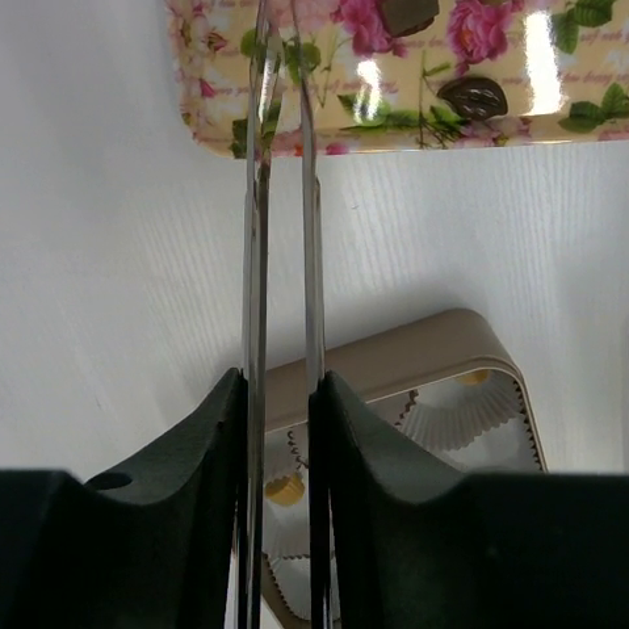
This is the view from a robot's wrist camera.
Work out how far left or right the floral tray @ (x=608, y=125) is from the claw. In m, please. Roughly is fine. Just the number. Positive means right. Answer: +0.15
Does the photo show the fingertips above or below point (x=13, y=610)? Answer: above
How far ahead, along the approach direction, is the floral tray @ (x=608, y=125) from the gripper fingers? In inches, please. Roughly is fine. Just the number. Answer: 5
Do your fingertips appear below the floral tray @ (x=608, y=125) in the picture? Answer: yes
